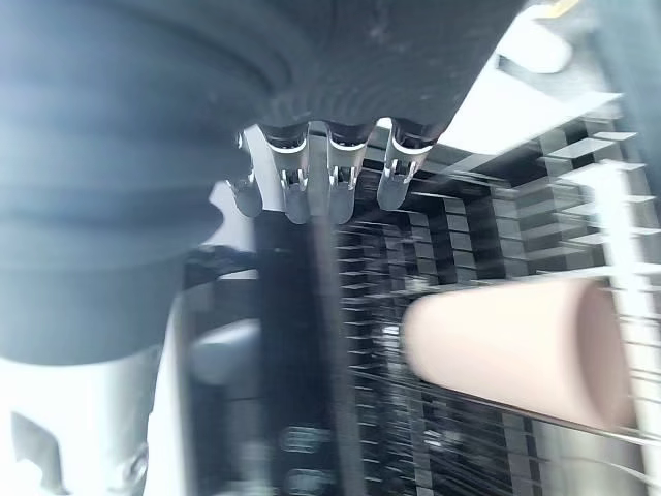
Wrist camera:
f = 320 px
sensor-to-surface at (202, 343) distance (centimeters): 20
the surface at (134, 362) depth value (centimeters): 7
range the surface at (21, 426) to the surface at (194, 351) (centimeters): 13
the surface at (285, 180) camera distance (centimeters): 13
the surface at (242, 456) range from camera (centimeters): 20
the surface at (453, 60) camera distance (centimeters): 6
